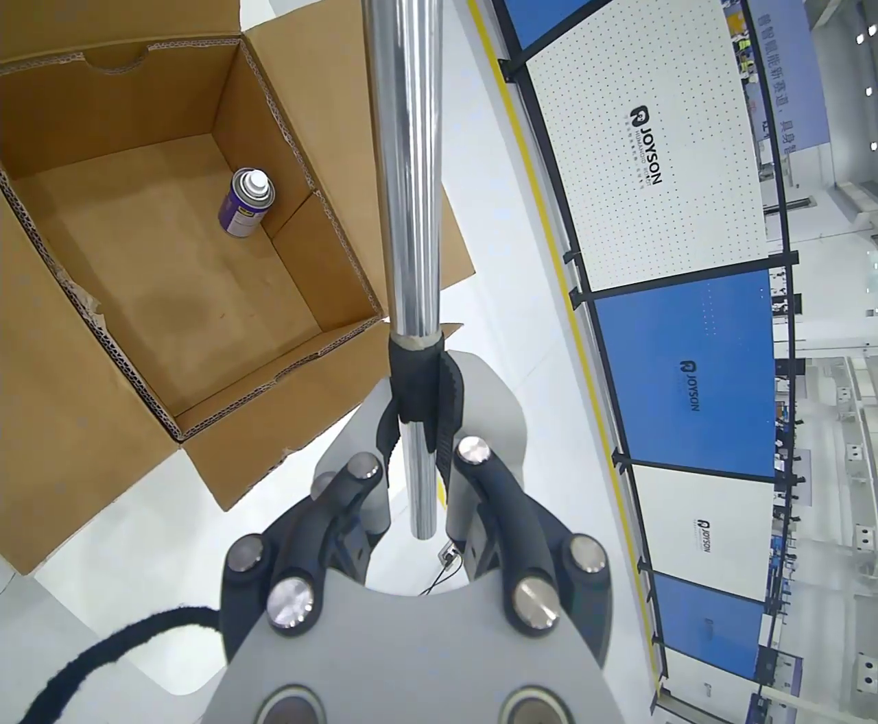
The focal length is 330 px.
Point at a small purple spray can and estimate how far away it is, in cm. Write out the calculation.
Position in the image: (245, 201)
Endpoints: (227, 195), (268, 211)
Size in the image = √((268 − 227)² + (211 − 195)²) = 44 px
Actual size ≈ 4.5 cm
Distance = focal length × actual size / size in the image = 330 × 4.5 / 44 = 33.8 cm
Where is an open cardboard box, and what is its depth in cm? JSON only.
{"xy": [81, 384], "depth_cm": 21.9}
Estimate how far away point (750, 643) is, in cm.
258.4
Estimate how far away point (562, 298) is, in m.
2.239
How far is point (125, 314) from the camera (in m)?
0.350
